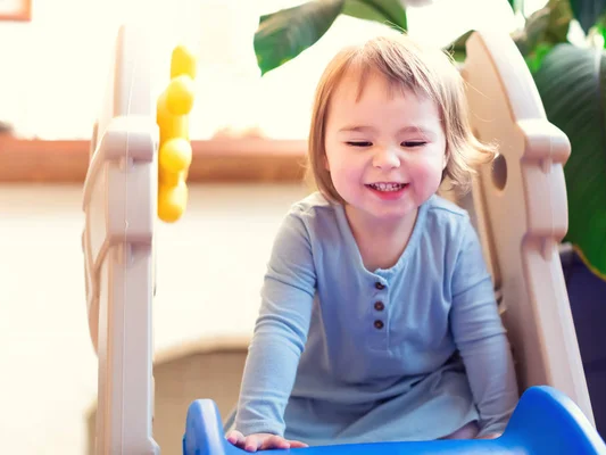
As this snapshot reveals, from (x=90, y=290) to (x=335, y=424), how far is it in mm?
270

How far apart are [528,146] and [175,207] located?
35 centimetres

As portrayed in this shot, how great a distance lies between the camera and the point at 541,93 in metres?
0.96

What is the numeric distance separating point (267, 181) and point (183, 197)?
44 centimetres

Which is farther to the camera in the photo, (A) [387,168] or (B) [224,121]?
(B) [224,121]

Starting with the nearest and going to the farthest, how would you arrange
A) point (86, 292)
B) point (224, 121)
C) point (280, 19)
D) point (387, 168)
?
point (387, 168)
point (86, 292)
point (280, 19)
point (224, 121)

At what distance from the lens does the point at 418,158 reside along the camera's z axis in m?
0.70

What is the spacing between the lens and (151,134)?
0.63 meters

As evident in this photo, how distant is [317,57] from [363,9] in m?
0.19

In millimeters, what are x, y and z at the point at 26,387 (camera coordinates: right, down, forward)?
(-397, 230, 1124)

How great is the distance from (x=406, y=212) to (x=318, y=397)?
0.20 metres

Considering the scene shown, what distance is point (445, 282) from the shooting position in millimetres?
766

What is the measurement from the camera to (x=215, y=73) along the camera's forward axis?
126 centimetres

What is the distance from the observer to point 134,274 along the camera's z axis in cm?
64

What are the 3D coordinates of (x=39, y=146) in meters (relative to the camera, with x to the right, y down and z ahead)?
(-0.38, -0.12, 1.13)

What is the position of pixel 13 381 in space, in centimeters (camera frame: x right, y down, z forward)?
(-42, 22, 112)

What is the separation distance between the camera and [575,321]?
99cm

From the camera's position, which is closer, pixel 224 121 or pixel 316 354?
pixel 316 354

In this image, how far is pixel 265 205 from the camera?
1229 mm

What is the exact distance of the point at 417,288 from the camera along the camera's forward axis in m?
0.76

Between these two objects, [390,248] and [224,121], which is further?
[224,121]

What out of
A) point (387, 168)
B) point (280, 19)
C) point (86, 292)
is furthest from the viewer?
point (280, 19)

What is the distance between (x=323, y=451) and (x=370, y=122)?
28 centimetres
